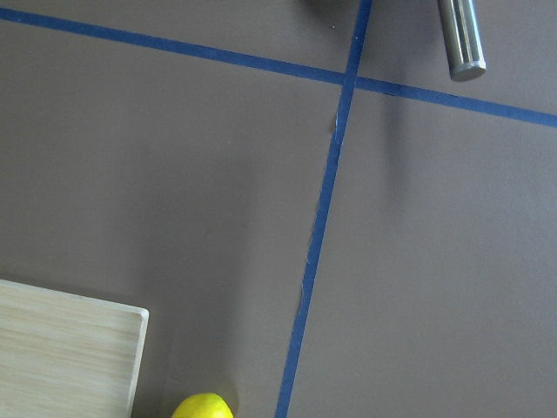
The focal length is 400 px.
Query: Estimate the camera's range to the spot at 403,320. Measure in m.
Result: 0.347 metres.
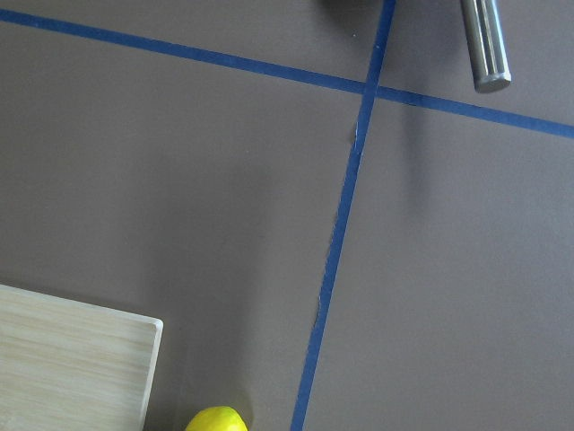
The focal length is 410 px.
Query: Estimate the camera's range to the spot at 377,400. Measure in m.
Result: 0.351 metres.
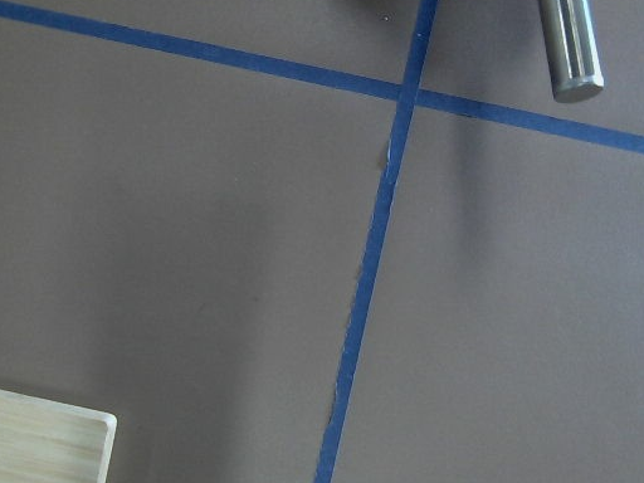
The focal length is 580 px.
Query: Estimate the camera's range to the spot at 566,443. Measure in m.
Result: 0.353 metres.
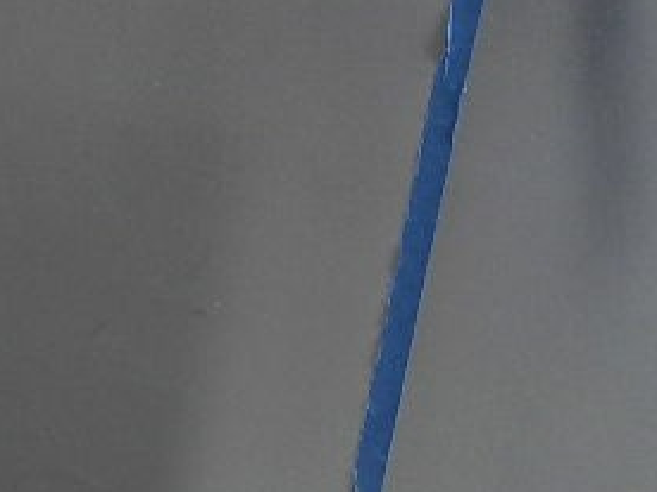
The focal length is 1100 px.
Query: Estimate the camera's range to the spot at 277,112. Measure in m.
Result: 0.348 metres.
